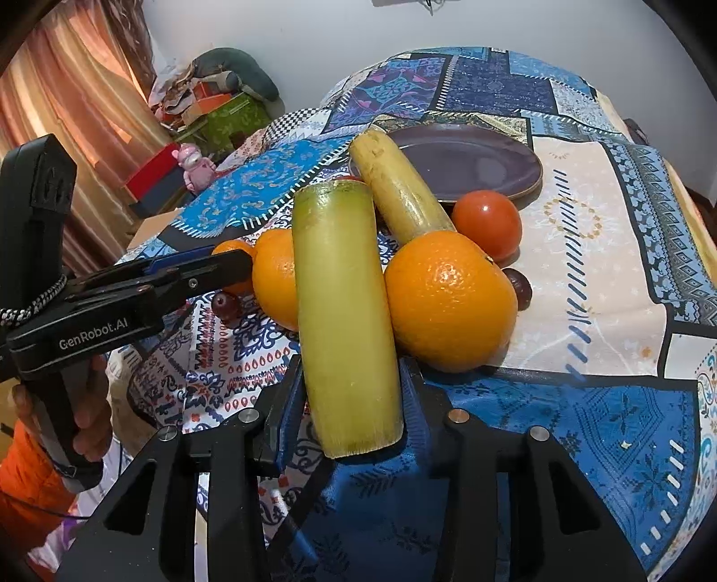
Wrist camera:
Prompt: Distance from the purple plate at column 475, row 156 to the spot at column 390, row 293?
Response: Around 228 mm.

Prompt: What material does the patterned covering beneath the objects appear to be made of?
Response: The patterned covering appears to be made of fabric.

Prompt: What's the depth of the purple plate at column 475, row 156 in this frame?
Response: Looks like 242 mm.

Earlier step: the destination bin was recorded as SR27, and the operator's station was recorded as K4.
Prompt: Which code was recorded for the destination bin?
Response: SR27

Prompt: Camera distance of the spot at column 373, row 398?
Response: Approximately 93 mm.

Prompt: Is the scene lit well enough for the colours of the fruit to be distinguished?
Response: Yes, the lighting is sufficient for the colours of the fruit to be distinguished clearly.

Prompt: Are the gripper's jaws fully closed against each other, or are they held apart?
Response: The jaws are held apart, with a pale green cylindrical object between them.

